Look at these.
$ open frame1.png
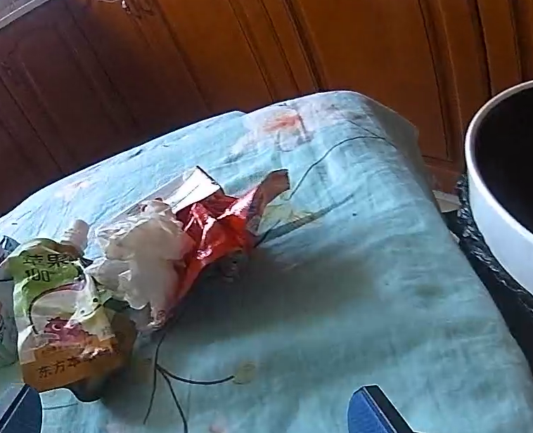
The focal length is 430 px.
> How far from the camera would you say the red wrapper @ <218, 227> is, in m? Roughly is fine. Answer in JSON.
{"value_m": 0.21}
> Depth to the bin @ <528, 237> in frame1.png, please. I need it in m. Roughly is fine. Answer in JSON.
{"value_m": 0.16}
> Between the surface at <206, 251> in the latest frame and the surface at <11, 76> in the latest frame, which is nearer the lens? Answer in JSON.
{"value": "surface at <206, 251> in the latest frame"}
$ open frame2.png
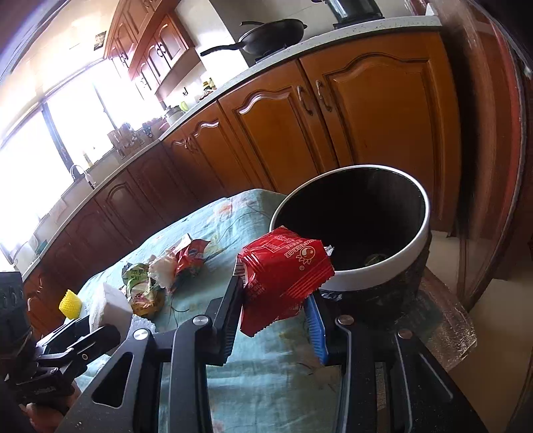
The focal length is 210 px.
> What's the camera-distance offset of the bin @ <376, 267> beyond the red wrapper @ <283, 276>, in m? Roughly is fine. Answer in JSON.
{"value_m": 0.05}
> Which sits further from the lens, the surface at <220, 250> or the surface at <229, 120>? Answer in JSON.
{"value": "surface at <229, 120>"}
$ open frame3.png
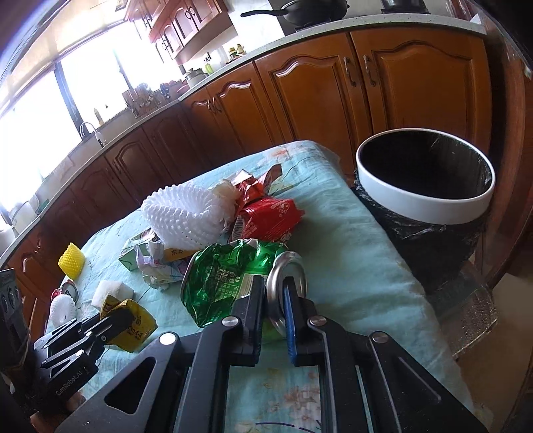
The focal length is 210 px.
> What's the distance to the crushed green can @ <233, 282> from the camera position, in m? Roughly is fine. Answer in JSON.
{"value_m": 0.11}
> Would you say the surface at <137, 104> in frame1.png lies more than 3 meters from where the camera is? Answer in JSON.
{"value": false}
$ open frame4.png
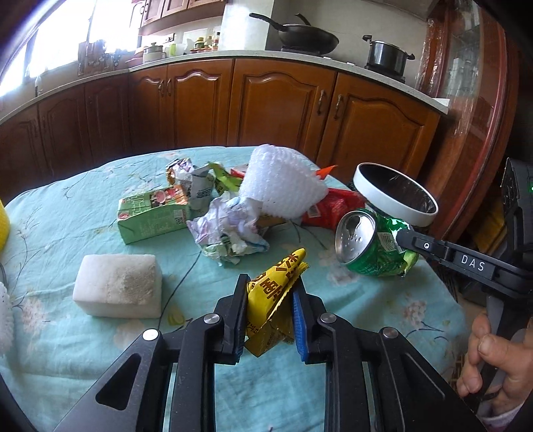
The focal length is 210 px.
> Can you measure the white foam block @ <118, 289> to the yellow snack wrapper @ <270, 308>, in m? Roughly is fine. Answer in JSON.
{"value_m": 0.13}
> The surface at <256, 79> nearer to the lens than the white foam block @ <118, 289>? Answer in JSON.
{"value": false}
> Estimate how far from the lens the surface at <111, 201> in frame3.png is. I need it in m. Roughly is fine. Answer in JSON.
{"value_m": 1.14}
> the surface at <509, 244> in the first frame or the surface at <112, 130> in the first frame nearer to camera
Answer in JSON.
{"value": "surface at <509, 244> in the first frame"}
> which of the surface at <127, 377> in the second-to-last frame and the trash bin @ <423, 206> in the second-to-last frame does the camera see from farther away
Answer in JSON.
{"value": "trash bin @ <423, 206> in the second-to-last frame"}
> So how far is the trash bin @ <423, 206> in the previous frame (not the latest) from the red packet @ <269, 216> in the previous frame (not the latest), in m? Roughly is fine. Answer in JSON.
{"value_m": 0.14}
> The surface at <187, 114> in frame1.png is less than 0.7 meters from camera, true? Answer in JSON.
{"value": false}
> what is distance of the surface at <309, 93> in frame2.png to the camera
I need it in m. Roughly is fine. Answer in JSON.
{"value_m": 0.54}
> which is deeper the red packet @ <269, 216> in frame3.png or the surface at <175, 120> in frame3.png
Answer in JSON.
{"value": "surface at <175, 120> in frame3.png"}
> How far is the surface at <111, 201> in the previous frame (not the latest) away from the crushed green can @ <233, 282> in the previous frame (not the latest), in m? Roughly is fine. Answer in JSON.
{"value_m": 1.53}
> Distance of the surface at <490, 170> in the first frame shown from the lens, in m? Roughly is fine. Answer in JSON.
{"value_m": 0.22}
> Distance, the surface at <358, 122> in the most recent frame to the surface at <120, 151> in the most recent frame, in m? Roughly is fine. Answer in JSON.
{"value_m": 1.53}
